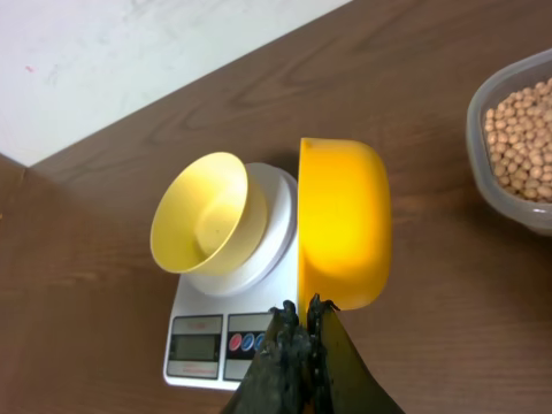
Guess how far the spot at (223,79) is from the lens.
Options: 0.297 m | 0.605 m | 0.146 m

0.605 m

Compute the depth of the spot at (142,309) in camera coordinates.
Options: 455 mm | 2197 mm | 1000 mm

455 mm

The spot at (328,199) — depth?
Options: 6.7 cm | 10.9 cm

10.9 cm

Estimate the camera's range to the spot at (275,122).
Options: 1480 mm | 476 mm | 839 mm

476 mm

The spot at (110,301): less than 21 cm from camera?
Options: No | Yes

No

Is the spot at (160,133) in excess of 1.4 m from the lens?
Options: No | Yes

No

